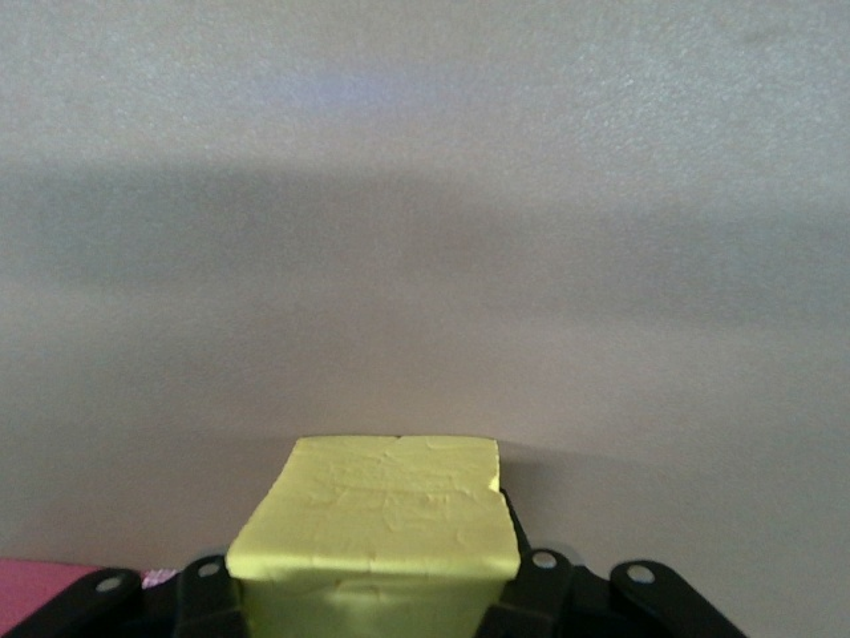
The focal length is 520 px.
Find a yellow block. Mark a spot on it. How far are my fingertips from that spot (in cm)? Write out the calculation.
Where the fingertips would meet: at (394, 508), depth ≈ 16.4 cm
Yellow block: at (381, 537), depth ≈ 10.9 cm
Ahead = object depth - fingertip depth = 10.9 - 16.4 = -5.5 cm
Right of the fingertips ≈ 0.1 cm
Down from the fingertips ≈ -1.4 cm
Distance = sqrt(ahead^2 + right^2 + down^2) = sqrt((-5.5)^2 + 0.1^2 + (-1.4)^2) = 5.7 cm
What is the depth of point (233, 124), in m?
0.133
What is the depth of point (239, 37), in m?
0.127
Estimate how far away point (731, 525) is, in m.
0.162
